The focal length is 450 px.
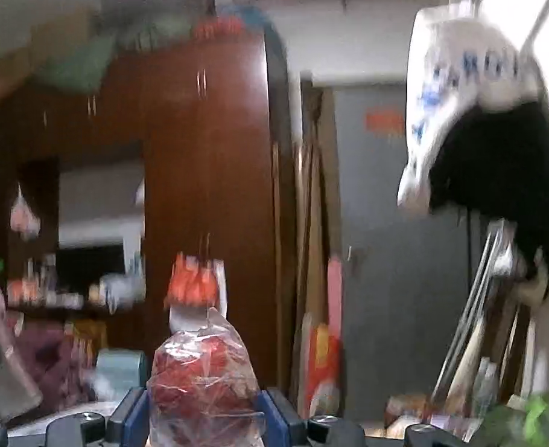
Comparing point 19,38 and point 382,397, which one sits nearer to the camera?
point 382,397

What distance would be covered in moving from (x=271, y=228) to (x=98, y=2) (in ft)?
7.486

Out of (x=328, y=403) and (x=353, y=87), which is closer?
(x=328, y=403)

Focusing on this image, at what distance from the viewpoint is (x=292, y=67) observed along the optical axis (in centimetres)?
304.5

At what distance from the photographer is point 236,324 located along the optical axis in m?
2.405

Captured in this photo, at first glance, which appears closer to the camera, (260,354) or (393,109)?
(260,354)

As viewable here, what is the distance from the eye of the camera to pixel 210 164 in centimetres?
252.3

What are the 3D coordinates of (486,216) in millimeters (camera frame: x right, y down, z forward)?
(565, -35, 1105)

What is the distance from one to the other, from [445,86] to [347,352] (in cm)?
186.3

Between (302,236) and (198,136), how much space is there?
33.60 inches

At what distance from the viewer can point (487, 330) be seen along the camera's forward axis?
1.551 meters

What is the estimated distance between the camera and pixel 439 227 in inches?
100.41

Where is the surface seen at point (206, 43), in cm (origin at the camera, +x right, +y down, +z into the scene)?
(-37.9, -111.4, 259.7)

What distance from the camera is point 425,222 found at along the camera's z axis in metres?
2.565

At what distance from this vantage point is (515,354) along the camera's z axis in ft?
4.296

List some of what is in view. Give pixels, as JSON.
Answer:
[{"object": "bag", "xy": [204, 401]}]

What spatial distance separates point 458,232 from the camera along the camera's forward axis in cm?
253.3

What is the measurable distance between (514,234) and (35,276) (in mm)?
3082
